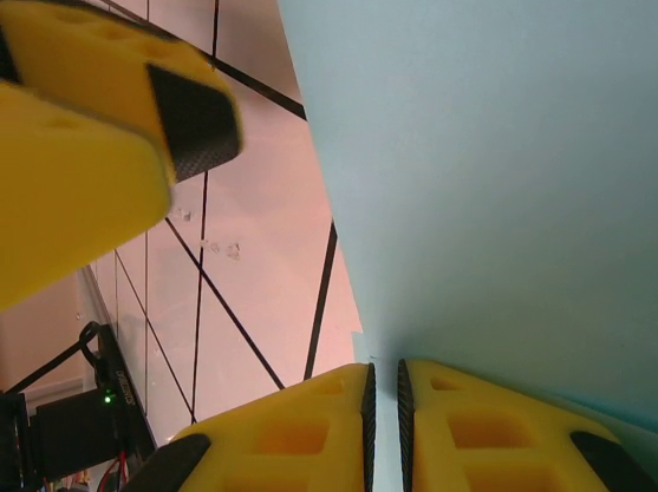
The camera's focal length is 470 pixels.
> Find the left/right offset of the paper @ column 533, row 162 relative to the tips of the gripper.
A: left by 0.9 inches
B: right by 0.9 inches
B: right by 0.9 inches
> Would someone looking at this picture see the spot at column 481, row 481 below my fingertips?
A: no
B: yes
B: yes
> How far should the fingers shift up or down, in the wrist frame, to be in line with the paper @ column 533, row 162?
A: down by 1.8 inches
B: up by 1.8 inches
B: up by 1.8 inches
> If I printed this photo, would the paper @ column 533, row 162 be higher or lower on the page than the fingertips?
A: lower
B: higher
B: higher
